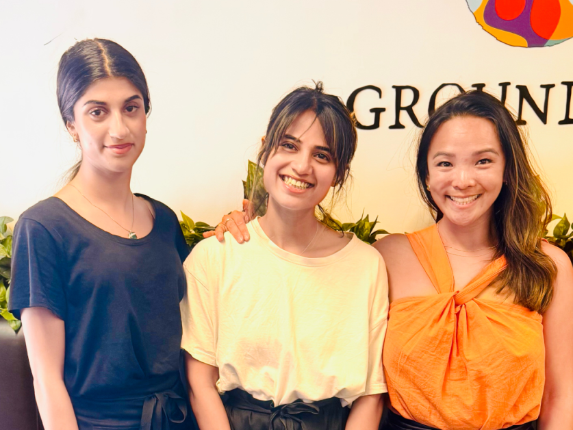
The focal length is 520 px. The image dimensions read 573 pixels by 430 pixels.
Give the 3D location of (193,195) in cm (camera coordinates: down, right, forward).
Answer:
(-7, -33, 187)

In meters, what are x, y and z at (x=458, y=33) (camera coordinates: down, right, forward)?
(-0.65, 0.61, 1.81)

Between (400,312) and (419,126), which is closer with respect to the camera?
(400,312)

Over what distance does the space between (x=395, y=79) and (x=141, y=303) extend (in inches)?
45.3

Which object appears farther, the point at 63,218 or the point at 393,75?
the point at 393,75

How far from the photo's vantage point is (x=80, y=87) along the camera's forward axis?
122cm

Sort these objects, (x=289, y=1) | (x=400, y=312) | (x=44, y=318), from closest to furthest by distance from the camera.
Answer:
1. (x=44, y=318)
2. (x=400, y=312)
3. (x=289, y=1)

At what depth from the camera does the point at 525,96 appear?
1845 mm

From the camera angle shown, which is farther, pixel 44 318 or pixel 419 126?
pixel 419 126

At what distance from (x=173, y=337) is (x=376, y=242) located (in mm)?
645

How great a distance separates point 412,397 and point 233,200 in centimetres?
90

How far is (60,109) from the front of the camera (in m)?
1.27

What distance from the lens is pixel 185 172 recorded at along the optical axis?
185 cm

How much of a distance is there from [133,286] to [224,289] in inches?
8.7

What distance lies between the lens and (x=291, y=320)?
130 centimetres

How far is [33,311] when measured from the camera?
3.79 ft

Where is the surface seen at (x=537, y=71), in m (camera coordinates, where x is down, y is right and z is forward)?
(-0.52, 0.90, 1.84)

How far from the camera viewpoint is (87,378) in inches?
48.9

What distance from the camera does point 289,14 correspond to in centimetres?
178

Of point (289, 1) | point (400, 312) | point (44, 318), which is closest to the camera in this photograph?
point (44, 318)

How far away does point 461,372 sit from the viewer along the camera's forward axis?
1336 millimetres

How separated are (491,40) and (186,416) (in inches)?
62.1

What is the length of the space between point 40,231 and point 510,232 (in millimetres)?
1185
